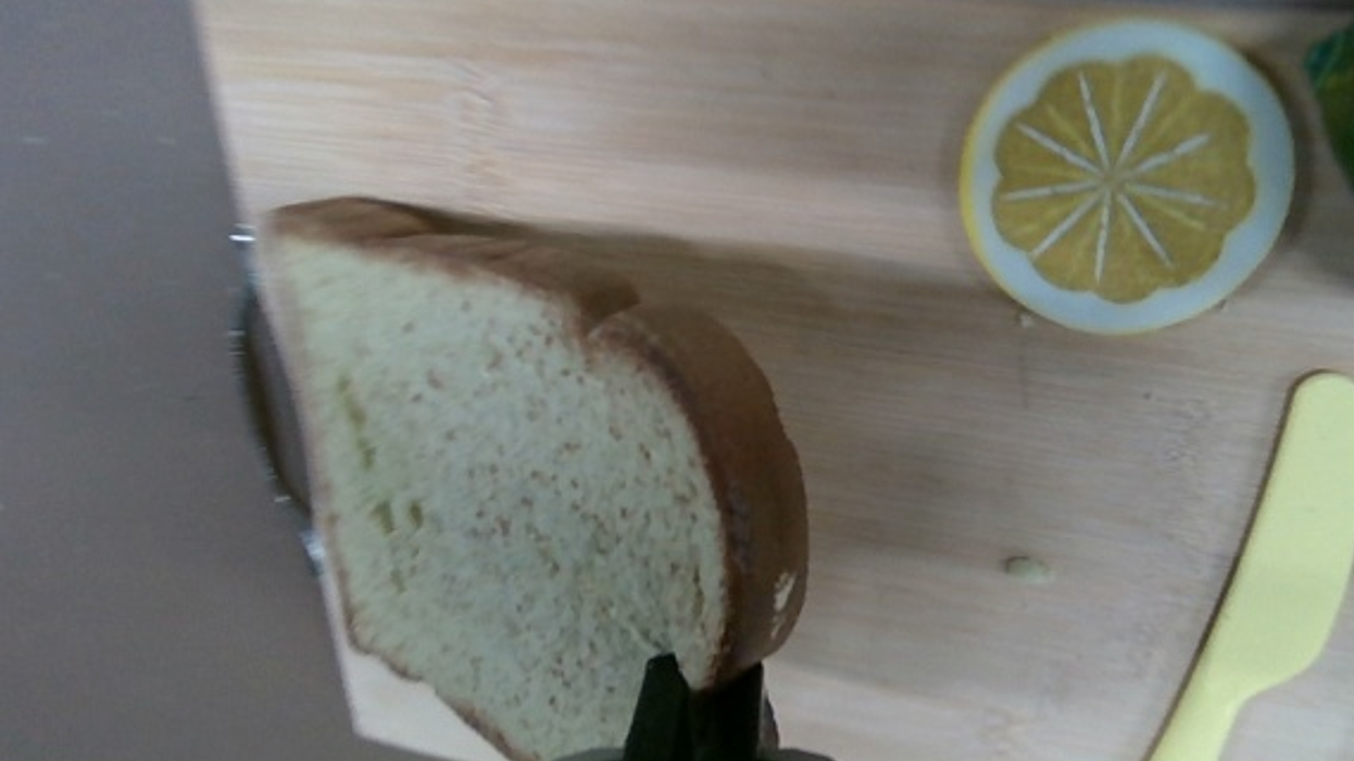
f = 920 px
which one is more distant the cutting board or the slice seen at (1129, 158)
The cutting board is further away.

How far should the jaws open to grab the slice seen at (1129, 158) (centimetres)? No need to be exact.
6 centimeters or so.

